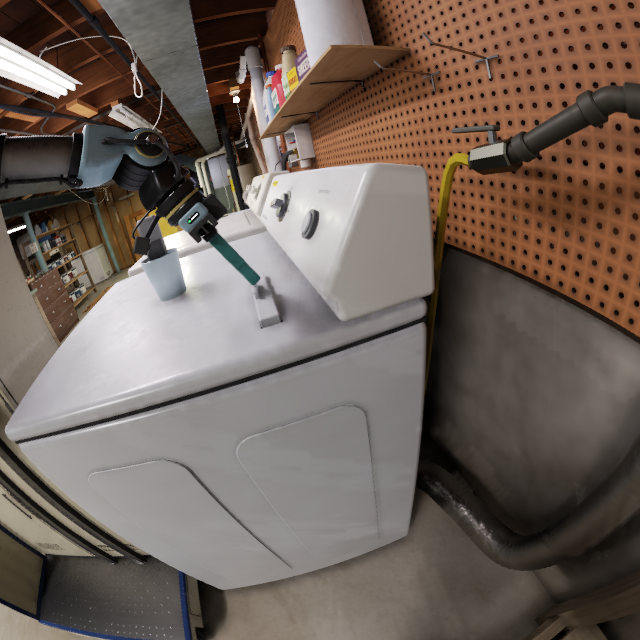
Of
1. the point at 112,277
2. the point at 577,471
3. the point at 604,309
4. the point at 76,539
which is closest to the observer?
the point at 604,309

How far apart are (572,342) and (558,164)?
0.331 m

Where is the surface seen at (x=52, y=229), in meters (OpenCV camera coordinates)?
(-5.075, -1.717, 3.848)

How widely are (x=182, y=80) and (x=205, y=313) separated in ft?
6.281

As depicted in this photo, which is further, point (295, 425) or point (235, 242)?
point (235, 242)

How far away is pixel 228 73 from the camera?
2.085 metres

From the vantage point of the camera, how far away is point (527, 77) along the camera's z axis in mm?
237

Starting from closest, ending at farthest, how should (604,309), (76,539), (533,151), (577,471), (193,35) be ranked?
(533,151) < (604,309) < (577,471) < (76,539) < (193,35)

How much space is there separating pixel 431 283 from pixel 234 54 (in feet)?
8.829

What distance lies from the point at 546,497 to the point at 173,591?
3.724ft

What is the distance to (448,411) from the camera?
98.0 cm

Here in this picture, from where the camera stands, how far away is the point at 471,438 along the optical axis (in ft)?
2.816

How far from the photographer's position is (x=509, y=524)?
68.2cm

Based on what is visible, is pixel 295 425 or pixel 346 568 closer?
pixel 295 425

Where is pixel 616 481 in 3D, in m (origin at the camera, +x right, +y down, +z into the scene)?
(0.450, 0.245, 0.240)

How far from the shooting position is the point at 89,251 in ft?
17.418

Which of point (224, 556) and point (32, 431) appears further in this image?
point (224, 556)

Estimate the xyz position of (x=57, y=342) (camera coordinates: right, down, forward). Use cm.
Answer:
(-347.3, 29.8, 285.6)

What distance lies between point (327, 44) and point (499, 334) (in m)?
0.774

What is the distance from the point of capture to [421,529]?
82.8 centimetres

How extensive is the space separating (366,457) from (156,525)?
43.3 centimetres

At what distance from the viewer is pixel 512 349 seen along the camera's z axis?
1.955 feet

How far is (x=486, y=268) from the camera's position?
614mm
